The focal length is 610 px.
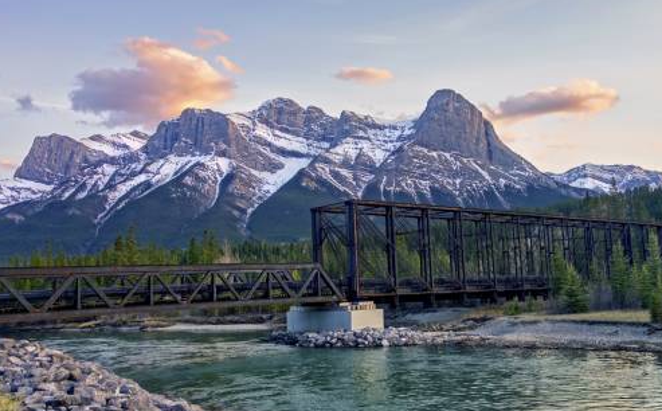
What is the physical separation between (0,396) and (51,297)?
897 inches

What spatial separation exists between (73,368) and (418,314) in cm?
5586

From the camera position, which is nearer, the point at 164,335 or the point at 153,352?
the point at 153,352

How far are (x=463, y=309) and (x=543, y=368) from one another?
41.5 meters

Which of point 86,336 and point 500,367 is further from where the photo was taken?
point 86,336

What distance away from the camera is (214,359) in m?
45.1

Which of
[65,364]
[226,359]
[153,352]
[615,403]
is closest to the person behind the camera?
[615,403]

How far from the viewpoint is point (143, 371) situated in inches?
1563

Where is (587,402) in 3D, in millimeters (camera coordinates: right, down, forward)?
(10013, 7684, 23321)

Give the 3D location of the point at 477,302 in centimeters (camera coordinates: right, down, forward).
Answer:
(1907, 1270, 7878)

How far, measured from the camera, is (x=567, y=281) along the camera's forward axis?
62.8 metres

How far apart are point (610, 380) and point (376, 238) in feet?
122

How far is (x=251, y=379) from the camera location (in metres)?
33.7

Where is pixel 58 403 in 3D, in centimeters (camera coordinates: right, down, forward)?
(-749, 546, 1701)

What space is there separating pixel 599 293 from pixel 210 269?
1683 inches

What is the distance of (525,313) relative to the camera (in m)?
64.7

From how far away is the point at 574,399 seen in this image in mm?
24001

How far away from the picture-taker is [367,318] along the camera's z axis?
56.2 m

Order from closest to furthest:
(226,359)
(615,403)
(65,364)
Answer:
(615,403), (65,364), (226,359)

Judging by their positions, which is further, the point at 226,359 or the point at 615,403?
the point at 226,359

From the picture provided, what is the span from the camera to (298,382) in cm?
3202

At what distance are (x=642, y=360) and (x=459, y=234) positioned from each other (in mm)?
36252

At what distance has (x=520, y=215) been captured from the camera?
255ft
